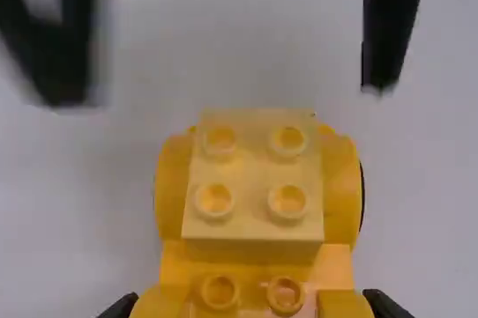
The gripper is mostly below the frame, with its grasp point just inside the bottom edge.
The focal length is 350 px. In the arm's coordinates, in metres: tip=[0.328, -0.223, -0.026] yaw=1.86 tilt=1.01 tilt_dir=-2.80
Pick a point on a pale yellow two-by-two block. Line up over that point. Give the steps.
Pale yellow two-by-two block: pixel (252, 173)
Spot straight below the gripper: (252, 310)
Offset right in the picture ≈ 0.003 m
Offset up in the picture ≈ 0.025 m
Picture right, in the arm's axes = (cos(yaw), sin(yaw)) = (cos(1.86), sin(1.86)) = (-0.285, 0.958)
Picture up, in the arm's axes = (-sin(yaw), cos(yaw)) = (-0.958, -0.285)
Move = offset right × picture right + offset up × picture up = 0.003 × (-0.285, 0.958) + 0.025 × (-0.958, -0.285) = (-0.025, -0.004) m
Target = tip + move = (0.328, -0.223) + (-0.025, -0.004) = (0.303, -0.227) m
Length of the move = √((-0.025)² + (-0.004)²) = 0.025 m
Lined up before moving (within 0.02 m)? 0.025 ≥ 0.02, so no
